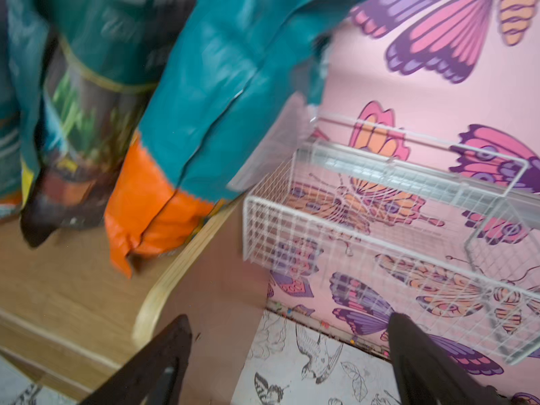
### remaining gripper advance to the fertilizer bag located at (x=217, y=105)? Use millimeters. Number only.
69

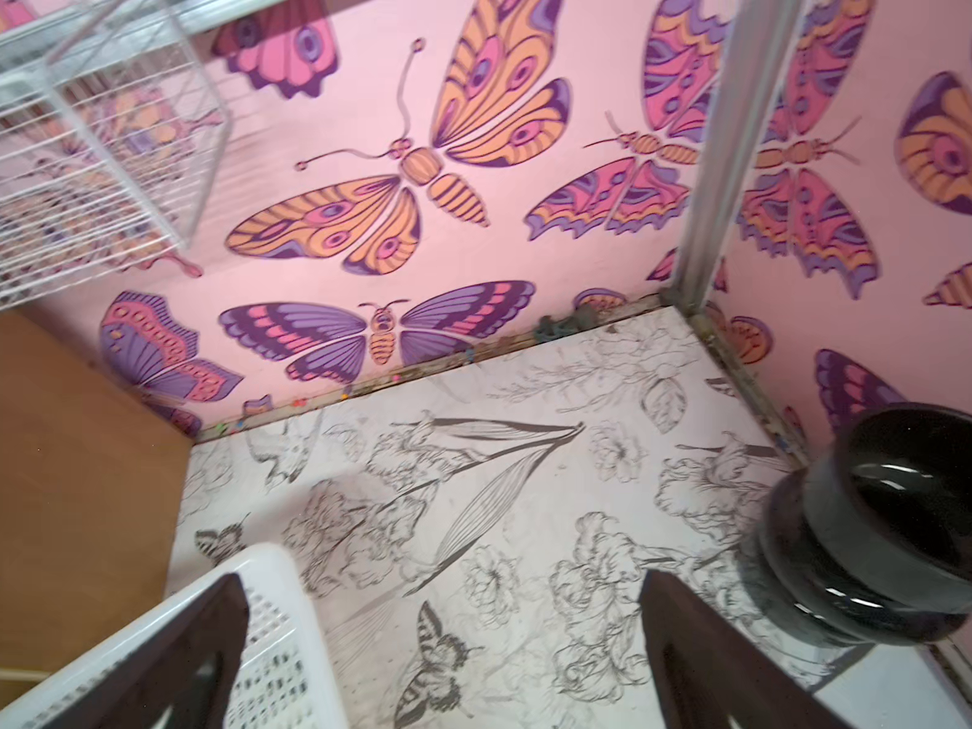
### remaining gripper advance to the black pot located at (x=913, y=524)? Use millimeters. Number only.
123

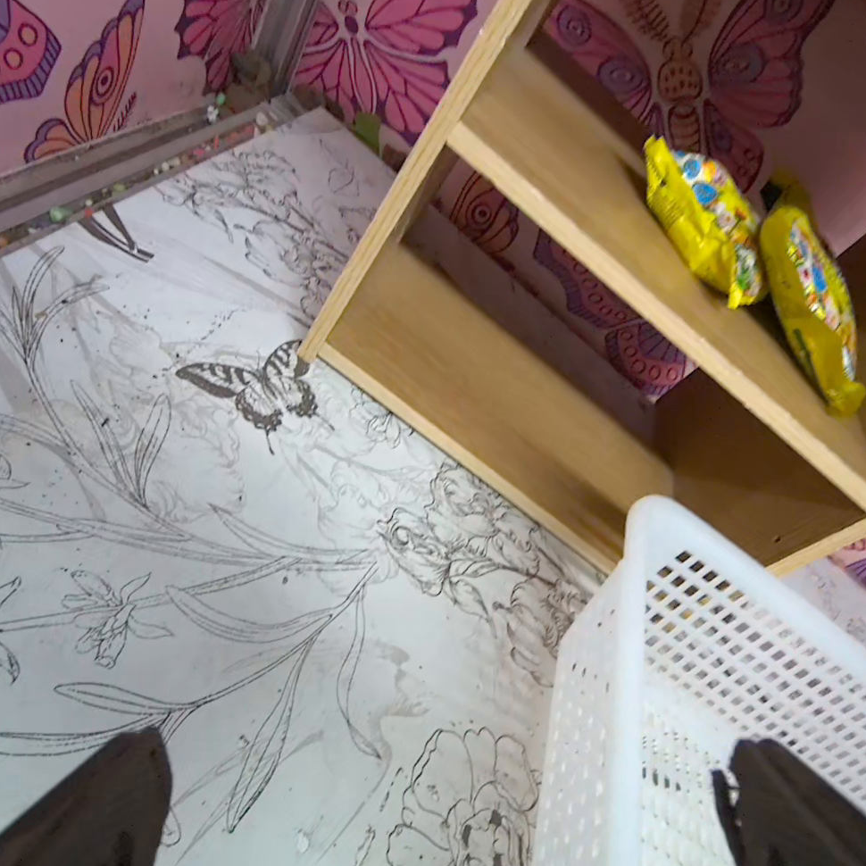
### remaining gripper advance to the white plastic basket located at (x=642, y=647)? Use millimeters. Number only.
142

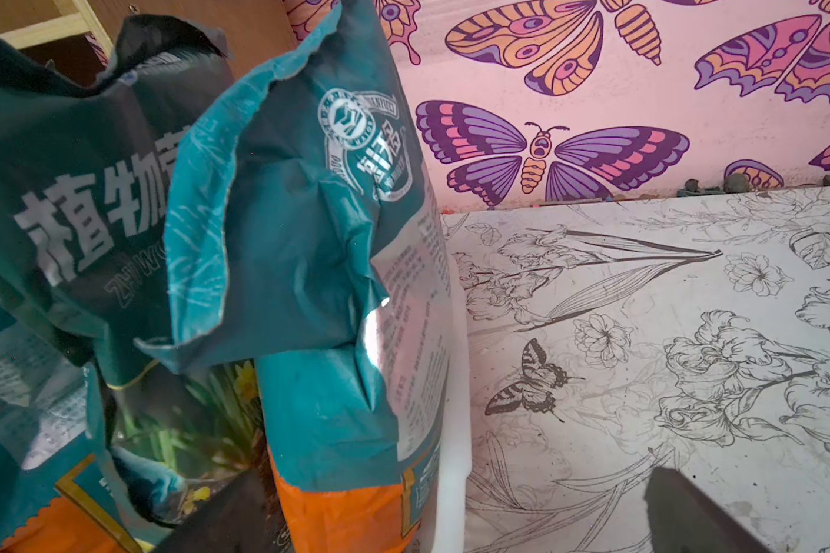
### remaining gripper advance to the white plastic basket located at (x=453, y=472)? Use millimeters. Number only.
77

